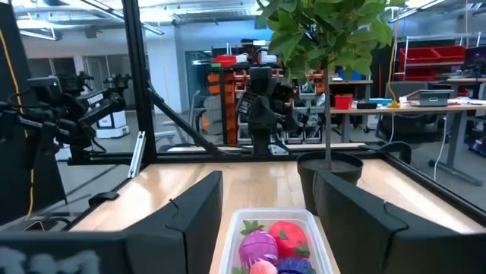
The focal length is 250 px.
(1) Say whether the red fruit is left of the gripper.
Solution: No
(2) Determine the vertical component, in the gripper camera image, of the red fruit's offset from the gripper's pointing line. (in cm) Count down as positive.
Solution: 19.3
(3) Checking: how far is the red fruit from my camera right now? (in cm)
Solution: 35.0
